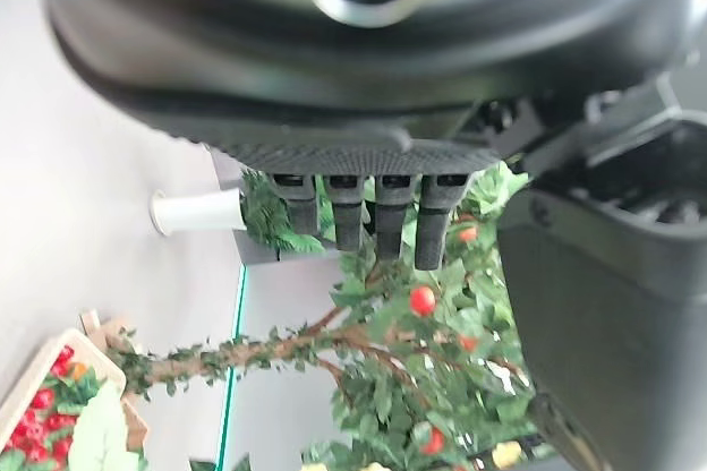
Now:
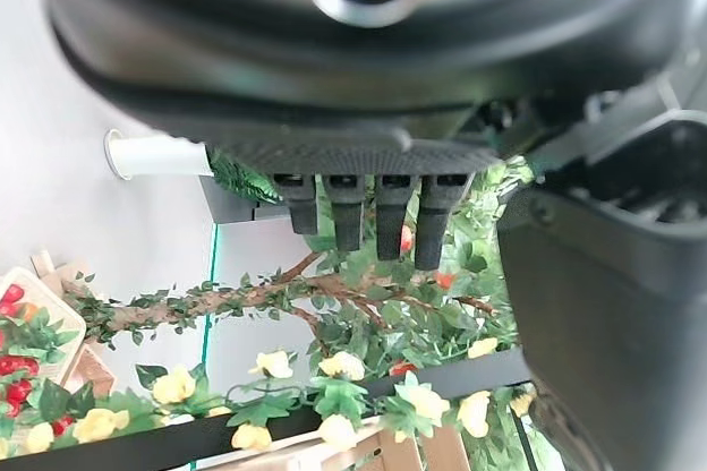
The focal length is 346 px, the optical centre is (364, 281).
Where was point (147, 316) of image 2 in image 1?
[182, 369]
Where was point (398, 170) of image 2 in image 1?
on the gripper
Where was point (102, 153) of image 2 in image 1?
[147, 212]
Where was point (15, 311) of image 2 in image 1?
[65, 371]
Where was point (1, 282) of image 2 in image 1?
[55, 345]
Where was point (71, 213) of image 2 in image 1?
[118, 271]
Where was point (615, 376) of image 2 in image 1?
on the gripper
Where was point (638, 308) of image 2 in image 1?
on the gripper
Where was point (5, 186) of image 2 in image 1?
[63, 253]
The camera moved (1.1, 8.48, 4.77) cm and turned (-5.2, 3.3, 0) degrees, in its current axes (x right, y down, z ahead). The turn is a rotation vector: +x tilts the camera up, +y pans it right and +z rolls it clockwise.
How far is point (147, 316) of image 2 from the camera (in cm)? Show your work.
Same point in image 1: (182, 369)
Lens distortion: small
Without the rotation = (182, 369) rotated by (5.2, -3.3, 0) degrees = (160, 339)
Shift in y = 339 - 316 = 23 px
Pixels from centre = 339 - 281 = 58 px
Depth = (focal length * move down - pixels from centre * move ahead) / shift = (346 * 8.48 - 58 * 4.77) / 23 = (2934.08 - 276.66) / 23 = 2657.42 / 23 = 115.5 cm
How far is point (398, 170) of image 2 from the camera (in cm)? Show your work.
Same point in image 1: it moves with the camera, so can't triangulate
Depth by eye ~ 7.9 cm
